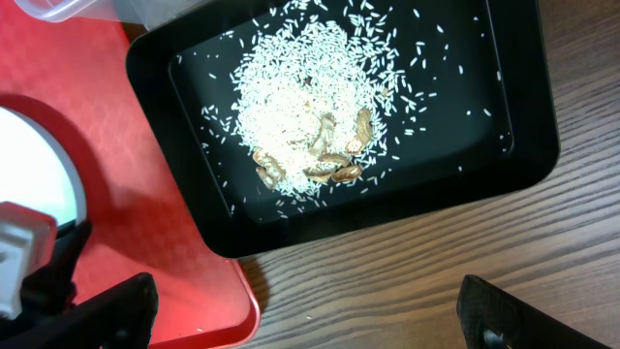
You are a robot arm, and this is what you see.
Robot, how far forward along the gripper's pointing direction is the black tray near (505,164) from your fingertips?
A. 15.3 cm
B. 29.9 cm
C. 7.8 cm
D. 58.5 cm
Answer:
A. 15.3 cm
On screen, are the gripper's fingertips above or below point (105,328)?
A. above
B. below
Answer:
A. above
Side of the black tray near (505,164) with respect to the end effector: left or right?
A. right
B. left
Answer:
A. right
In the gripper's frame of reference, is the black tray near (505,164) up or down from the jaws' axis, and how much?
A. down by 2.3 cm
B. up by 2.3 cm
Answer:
A. down by 2.3 cm
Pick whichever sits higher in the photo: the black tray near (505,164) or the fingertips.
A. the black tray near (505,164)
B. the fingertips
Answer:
A. the black tray near (505,164)
